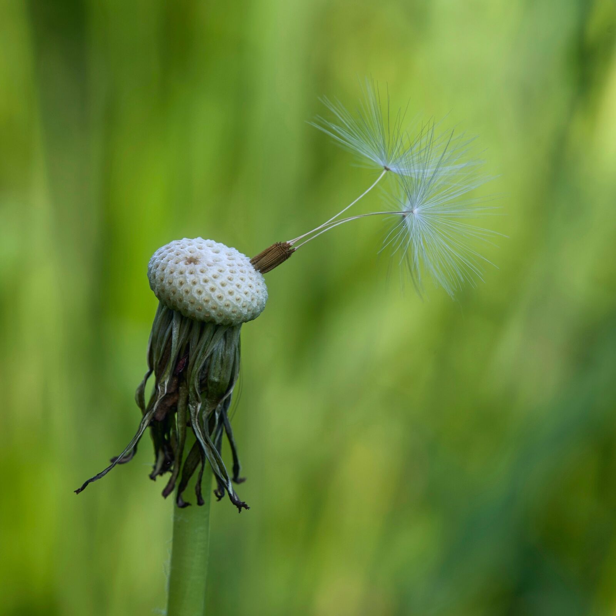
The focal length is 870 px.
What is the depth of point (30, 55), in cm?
10.7
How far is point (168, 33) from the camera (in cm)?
11.0
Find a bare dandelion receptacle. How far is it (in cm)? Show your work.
Pixel: (194, 363)
Edge pixels: (179, 505), (209, 241)
Apparent size = sqrt((209 - 179)**2 + (505 - 241)**2) = 266 px
Real size ~ 2.3 cm
Distance = focal length * real size / apparent size = 870 * 2.3 / 266 = 7.5 cm
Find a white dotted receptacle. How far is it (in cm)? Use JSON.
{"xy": [207, 282], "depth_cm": 7.0}
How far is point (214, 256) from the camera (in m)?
0.072
